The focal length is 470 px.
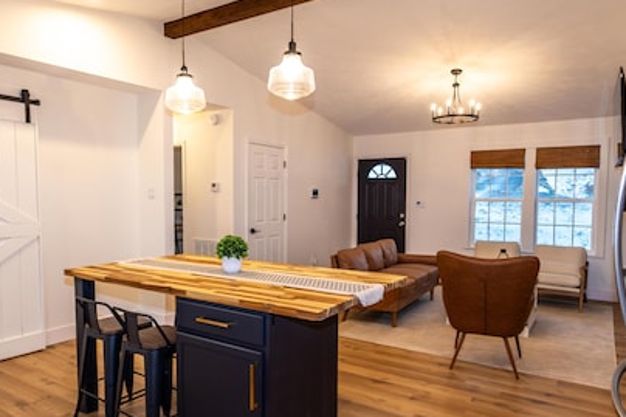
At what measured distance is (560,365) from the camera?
383 centimetres

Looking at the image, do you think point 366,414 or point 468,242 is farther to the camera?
point 468,242

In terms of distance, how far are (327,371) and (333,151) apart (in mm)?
5383

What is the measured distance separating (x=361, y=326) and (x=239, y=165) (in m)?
2.32

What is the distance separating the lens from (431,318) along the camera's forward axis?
515 cm

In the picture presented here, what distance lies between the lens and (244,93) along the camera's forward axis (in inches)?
221

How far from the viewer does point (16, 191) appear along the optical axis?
3831mm

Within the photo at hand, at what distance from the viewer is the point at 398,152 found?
7.79 meters

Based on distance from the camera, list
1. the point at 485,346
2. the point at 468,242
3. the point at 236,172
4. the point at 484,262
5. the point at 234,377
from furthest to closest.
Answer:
1. the point at 468,242
2. the point at 236,172
3. the point at 485,346
4. the point at 484,262
5. the point at 234,377

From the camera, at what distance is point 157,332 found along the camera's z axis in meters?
2.62

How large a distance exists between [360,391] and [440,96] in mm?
4078

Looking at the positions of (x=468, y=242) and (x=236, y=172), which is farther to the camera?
(x=468, y=242)

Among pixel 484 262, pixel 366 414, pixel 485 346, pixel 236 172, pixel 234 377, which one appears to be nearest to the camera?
pixel 234 377

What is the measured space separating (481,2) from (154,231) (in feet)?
11.9

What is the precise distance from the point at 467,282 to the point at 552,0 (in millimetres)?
2366

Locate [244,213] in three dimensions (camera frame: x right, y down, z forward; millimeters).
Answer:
(-828, 61, 5610)

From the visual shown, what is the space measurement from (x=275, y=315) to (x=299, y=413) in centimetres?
57

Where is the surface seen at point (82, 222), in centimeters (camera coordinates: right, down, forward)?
(-219, 14, 443)

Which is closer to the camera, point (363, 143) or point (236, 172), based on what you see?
point (236, 172)

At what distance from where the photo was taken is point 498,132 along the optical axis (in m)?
7.02

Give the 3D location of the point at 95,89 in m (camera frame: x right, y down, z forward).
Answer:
(-2.07, -1.13, 4.47)

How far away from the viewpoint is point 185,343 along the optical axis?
90.9 inches

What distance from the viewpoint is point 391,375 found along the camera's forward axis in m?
3.52
